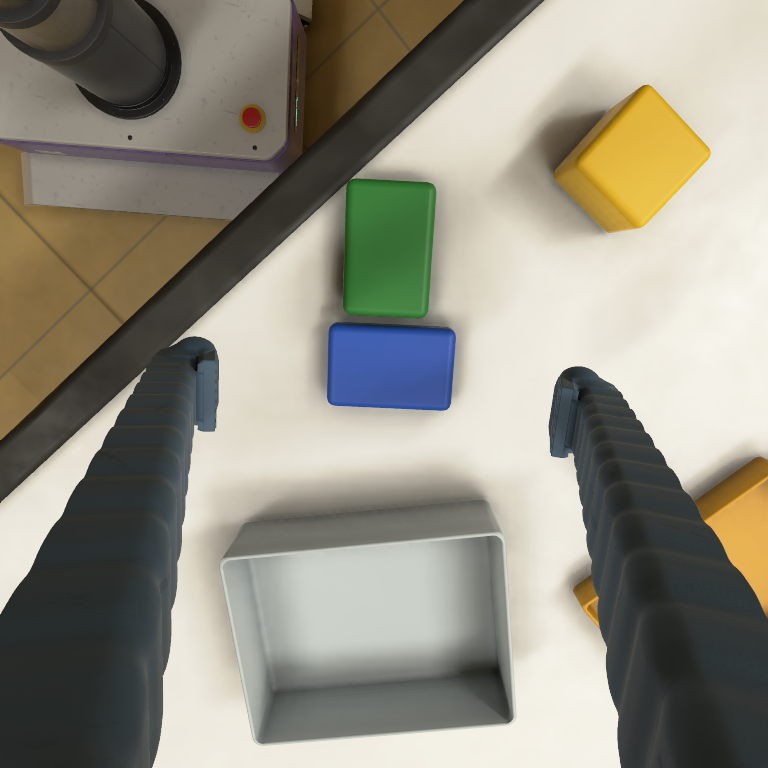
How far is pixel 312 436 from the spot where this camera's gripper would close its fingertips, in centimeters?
11.4

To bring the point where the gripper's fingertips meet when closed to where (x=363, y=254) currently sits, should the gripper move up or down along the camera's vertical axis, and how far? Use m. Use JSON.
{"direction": "up", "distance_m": 0.091}

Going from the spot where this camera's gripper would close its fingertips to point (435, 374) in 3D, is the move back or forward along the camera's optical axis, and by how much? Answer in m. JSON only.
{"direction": "forward", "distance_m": 0.059}

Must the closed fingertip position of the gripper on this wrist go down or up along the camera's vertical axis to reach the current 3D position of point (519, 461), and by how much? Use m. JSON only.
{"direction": "down", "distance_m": 0.056}

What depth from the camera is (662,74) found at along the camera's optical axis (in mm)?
340

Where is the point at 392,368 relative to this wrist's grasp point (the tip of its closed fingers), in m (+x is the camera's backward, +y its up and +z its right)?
(-0.058, 0.015, 0.005)

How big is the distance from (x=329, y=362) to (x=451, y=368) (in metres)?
0.086

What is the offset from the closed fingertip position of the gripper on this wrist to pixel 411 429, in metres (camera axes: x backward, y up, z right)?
(-0.091, -0.031, 0.020)

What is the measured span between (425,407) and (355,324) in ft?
0.253

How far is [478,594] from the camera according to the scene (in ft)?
1.379

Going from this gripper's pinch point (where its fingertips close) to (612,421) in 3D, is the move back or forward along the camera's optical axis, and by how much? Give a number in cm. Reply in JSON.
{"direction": "back", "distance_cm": 9.2}

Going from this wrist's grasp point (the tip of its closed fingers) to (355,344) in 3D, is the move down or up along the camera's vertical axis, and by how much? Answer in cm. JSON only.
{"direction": "up", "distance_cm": 3.2}

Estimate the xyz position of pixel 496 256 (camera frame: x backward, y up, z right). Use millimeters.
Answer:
(-366, 91, 80)

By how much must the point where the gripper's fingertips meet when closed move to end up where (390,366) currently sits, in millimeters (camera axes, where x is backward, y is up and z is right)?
(-58, 16, 3)

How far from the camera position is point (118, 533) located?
99 millimetres

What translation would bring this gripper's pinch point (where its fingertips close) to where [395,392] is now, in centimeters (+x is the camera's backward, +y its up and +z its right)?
(-6.2, -0.2, 0.7)

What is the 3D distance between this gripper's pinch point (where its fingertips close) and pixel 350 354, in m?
0.066

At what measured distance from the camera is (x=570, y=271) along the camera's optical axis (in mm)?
368

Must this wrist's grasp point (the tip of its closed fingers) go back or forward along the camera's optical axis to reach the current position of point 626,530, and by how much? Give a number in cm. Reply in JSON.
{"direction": "back", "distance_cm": 18.2}

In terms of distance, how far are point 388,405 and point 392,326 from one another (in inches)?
2.21
